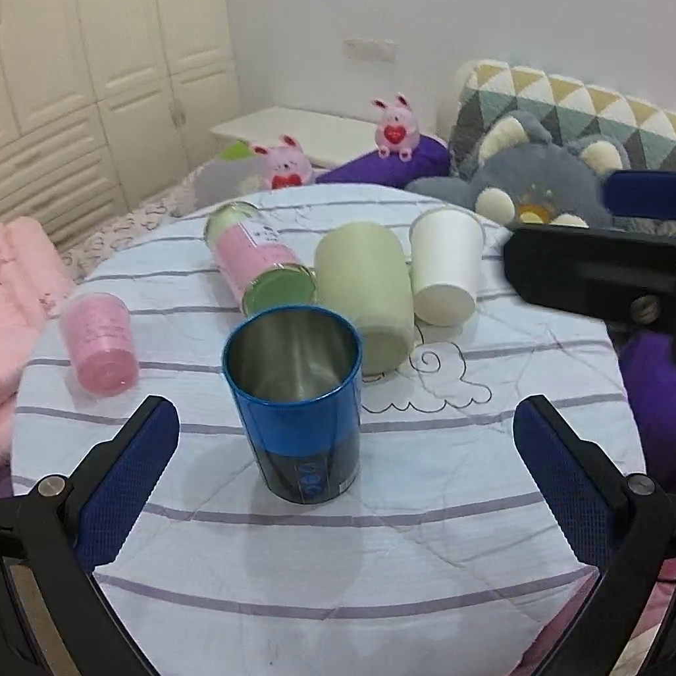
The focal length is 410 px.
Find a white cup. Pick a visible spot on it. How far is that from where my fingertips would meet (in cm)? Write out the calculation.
Where the fingertips would meet: pixel (342, 388), depth ≈ 13.1 cm
White cup: pixel (446, 265), depth ≈ 31.5 cm
Ahead = object depth − fingertip depth = 31.5 − 13.1 = 18.4 cm
Right of the fingertips ≈ 8.2 cm
Down from the fingertips ≈ -4.8 cm
Straight-line distance = √(ahead² + right² + down²) = √(18.4² + 8.2² + (-4.8)²) = 20.7 cm
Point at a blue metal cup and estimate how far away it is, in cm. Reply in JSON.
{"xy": [298, 408], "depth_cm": 16.3}
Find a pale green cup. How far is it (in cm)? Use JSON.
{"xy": [366, 303], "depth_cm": 27.7}
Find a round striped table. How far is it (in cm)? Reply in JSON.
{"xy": [325, 559], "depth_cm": 19.2}
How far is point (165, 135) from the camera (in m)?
1.84
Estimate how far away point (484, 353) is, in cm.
30.7
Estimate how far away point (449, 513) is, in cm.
20.8
